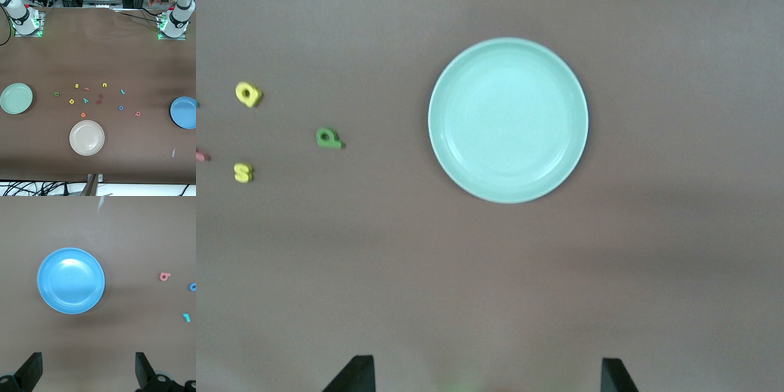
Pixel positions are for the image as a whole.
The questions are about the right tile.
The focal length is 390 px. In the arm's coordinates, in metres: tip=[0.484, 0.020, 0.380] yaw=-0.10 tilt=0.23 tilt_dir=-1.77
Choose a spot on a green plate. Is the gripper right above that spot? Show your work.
Green plate: at (508, 119)
Where the gripper would land: (512, 177)
Gap right in the picture ≈ -0.004 m
Gap up in the picture ≈ 0.075 m
Picture right, in the arm's axes = (cos(yaw), sin(yaw)) = (cos(-0.10), sin(-0.10)) = (0.995, -0.100)
Picture up, in the arm's axes = (-sin(yaw), cos(yaw)) = (0.100, 0.995)
Move = gap right · picture right + gap up · picture up = -0.004 · (0.995, -0.100) + 0.075 · (0.100, 0.995) = (0.004, 0.075) m
New position = tip + move = (0.484, 0.020) + (0.004, 0.075) = (0.488, 0.095) m
Length of the move = √(0.004² + 0.075²) = 0.075 m
Lined up (within 0.02 m)? 0.075 ≥ 0.02, so no
